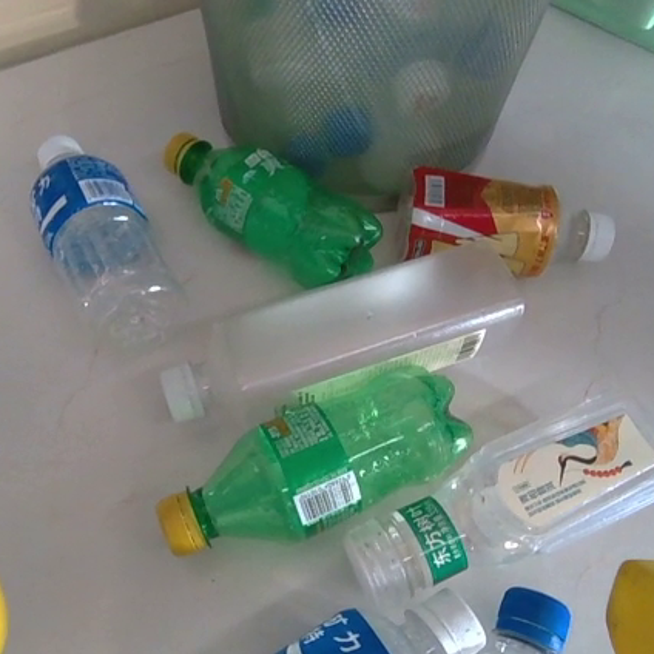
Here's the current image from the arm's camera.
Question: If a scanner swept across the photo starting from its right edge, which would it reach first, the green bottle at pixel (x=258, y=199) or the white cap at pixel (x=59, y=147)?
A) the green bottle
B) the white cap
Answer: A) the green bottle

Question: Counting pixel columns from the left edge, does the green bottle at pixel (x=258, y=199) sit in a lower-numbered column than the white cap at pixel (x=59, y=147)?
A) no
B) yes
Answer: A) no

